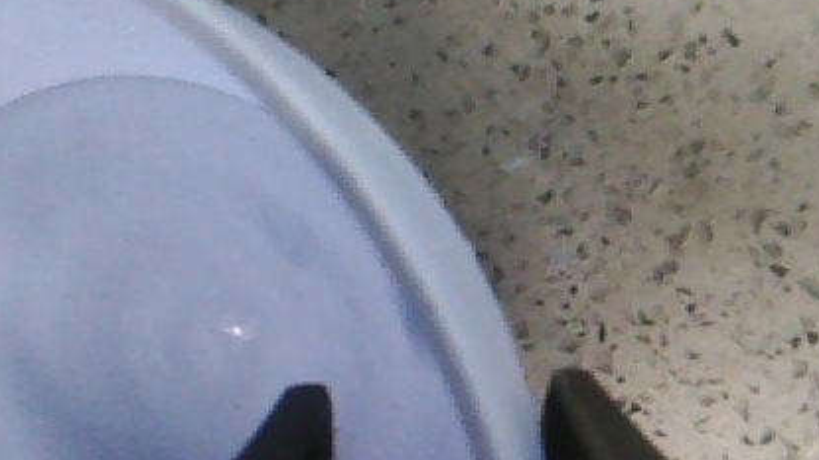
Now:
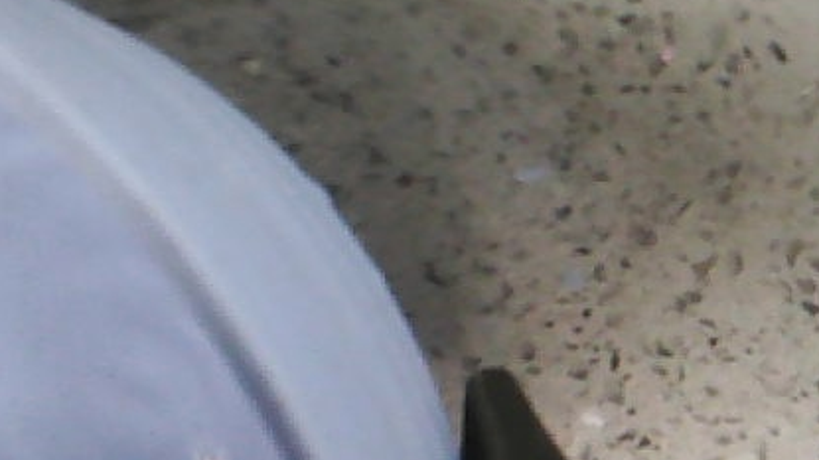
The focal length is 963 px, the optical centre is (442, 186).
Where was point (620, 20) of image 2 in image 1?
[586, 18]
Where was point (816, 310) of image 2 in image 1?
[783, 272]
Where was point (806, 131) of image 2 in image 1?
[761, 107]
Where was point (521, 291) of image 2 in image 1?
[512, 272]
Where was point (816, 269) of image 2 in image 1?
[779, 233]
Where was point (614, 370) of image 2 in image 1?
[602, 341]
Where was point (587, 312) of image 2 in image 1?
[573, 289]
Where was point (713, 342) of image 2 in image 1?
[691, 308]
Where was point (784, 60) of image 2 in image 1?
[736, 44]
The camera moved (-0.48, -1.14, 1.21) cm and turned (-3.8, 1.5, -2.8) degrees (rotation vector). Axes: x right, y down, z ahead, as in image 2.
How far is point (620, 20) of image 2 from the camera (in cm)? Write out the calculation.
In image 1: (586, 18)
Lens distortion: small
With the camera's turn undone = (586, 18) rotated by (3.8, -1.5, 2.8) degrees = (572, -41)
Parallax in y = -41 - 20 = -61 px
Pixels from centre = -41 - 186 = -227 px
Depth = (focal length * move down - pixels from centre * move ahead) / parallax = (963 * (-1.14) - (-227) * 1.21) / (-61) = (-1097.82 - (-274.67)) / (-61) = -823.15 / (-61) = 13.5 cm
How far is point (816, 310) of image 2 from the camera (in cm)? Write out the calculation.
In image 1: (783, 272)
Lens distortion: small
With the camera's turn undone = (783, 272) rotated by (3.8, -1.5, 2.8) degrees = (751, 223)
Parallax in y = 223 - 310 = -87 px
Pixels from centre = 223 - 186 = 37 px
Depth = (focal length * move down - pixels from centre * move ahead) / parallax = (963 * (-1.14) - 37 * 1.21) / (-87) = (-1097.82 - 44.77) / (-87) = -1142.59 / (-87) = 13.1 cm
